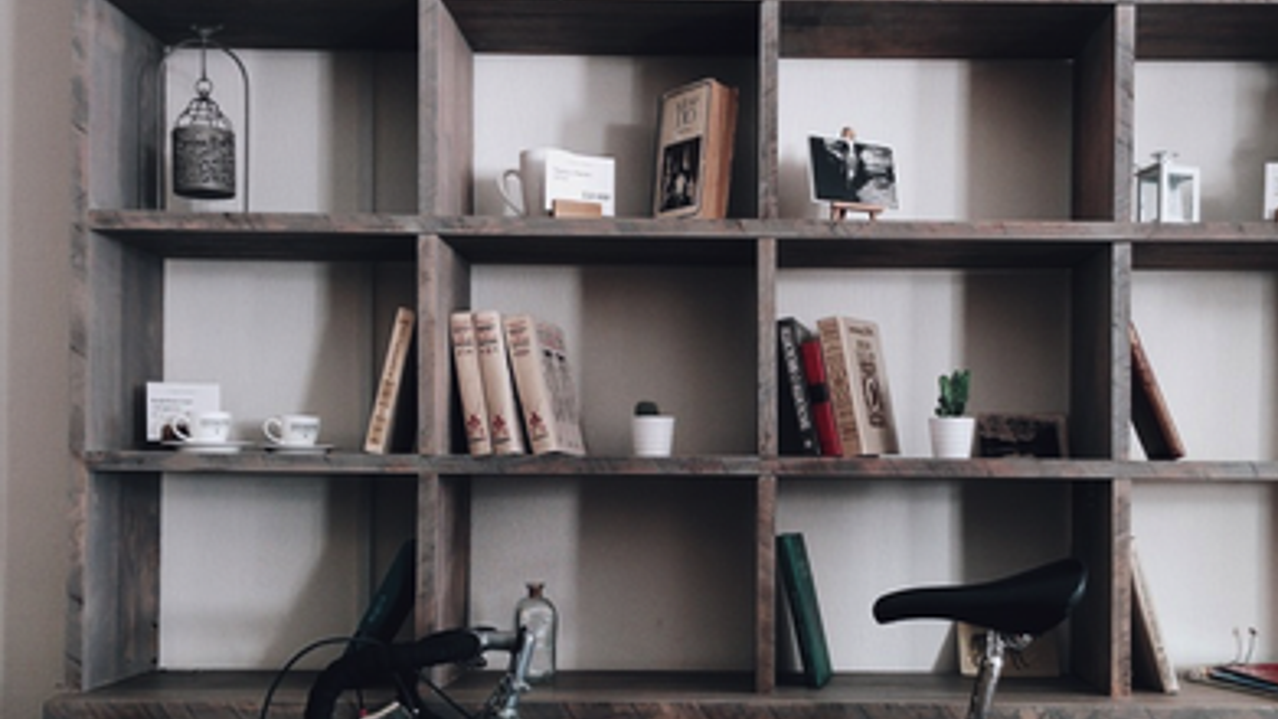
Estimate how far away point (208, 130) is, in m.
2.102
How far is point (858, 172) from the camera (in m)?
2.102
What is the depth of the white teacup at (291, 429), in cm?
206.8
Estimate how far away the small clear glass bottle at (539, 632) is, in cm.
215.4
